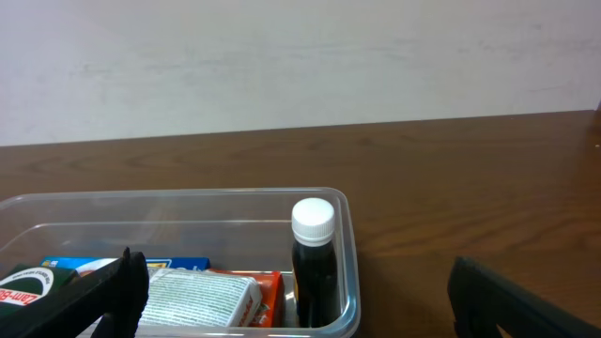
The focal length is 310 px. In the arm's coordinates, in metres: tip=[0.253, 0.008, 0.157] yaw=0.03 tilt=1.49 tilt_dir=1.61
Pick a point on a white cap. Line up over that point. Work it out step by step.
White cap: pixel (314, 209)
Spot straight below the gripper: below the image
Offset right in the image ≈ 0.005 m
Offset up in the image ≈ 0.094 m
Image right, in the arm's axes = (cos(yaw), sin(yaw)) = (cos(0.03), sin(0.03)) = (1.000, 0.030)
Image up, in the arm's axes = (-sin(yaw), cos(yaw)) = (-0.030, 1.000)
Move = offset right * image right + offset up * image up = 0.005 * (1.000, 0.030) + 0.094 * (-0.030, 1.000) = (0.002, 0.094) m
New position = tip + move = (0.253, 0.008) + (0.002, 0.094) = (0.255, 0.102) m
Distance to move = sqrt(0.002^2 + 0.094^2) = 0.094 m
Already lined up (within 0.02 m)? 0.094 >= 0.02, so no
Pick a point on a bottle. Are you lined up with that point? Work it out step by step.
Bottle: pixel (314, 254)
Spot straight below the gripper: below the image
Offset right in the image ≈ 0.001 m
Offset up in the image ≈ 0.079 m
Image right, in the arm's axes = (cos(yaw), sin(yaw)) = (cos(0.03), sin(0.03)) = (1.000, 0.030)
Image up, in the arm's axes = (-sin(yaw), cos(yaw)) = (-0.030, 1.000)
Move = offset right * image right + offset up * image up = 0.001 * (1.000, 0.030) + 0.079 * (-0.030, 1.000) = (-0.001, 0.079) m
New position = tip + move = (0.253, 0.008) + (-0.001, 0.079) = (0.252, 0.087) m
Distance to move = sqrt((-0.001)^2 + 0.079^2) = 0.079 m
Lined up (within 0.02 m)? 0.079 >= 0.02, so no
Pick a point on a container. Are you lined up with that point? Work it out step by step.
Container: pixel (226, 225)
Spot straight below the gripper: below the image
Offset right in the image ≈ -0.078 m
Offset up in the image ≈ 0.152 m
Image right, in the arm's axes = (cos(yaw), sin(yaw)) = (cos(0.03), sin(0.03)) = (1.000, 0.030)
Image up, in the arm's axes = (-sin(yaw), cos(yaw)) = (-0.030, 1.000)
Move = offset right * image right + offset up * image up = -0.078 * (1.000, 0.030) + 0.152 * (-0.030, 1.000) = (-0.083, 0.150) m
New position = tip + move = (0.253, 0.008) + (-0.083, 0.150) = (0.170, 0.158) m
Distance to move = sqrt((-0.083)^2 + 0.150^2) = 0.171 m
Lined up (within 0.02 m)? 0.171 >= 0.02, so no
